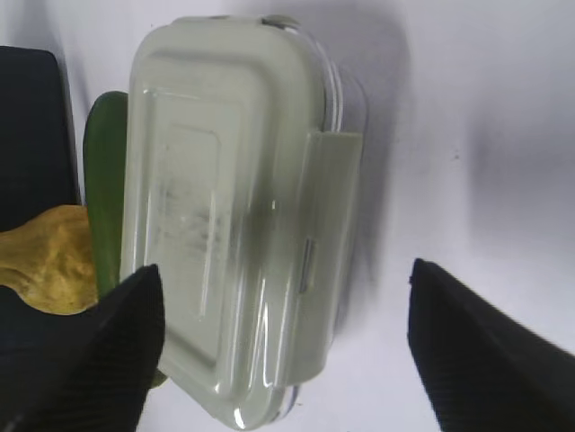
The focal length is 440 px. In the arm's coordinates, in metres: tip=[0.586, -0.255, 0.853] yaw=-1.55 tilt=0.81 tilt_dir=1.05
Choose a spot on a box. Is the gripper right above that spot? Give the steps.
Box: at (238, 226)
Spot straight below the gripper: (340, 275)
Offset right in the picture ≈ -0.025 m
Offset up in the picture ≈ 0.017 m
Picture right, in the arm's axes = (cos(yaw), sin(yaw)) = (cos(-1.55), sin(-1.55)) = (0.021, -1.000)
Picture up, in the arm's axes = (-sin(yaw), cos(yaw)) = (1.000, 0.021)
Move = offset right × picture right + offset up × picture up = -0.025 × (0.021, -1.000) + 0.017 × (1.000, 0.021) = (0.016, 0.025) m
Goal = tip + move = (0.586, -0.255) + (0.016, 0.025) = (0.602, -0.230) m
Distance to move = √(0.016² + 0.025²) = 0.030 m
Lined up (within 0.02 m)? 0.030 ≥ 0.02, so no
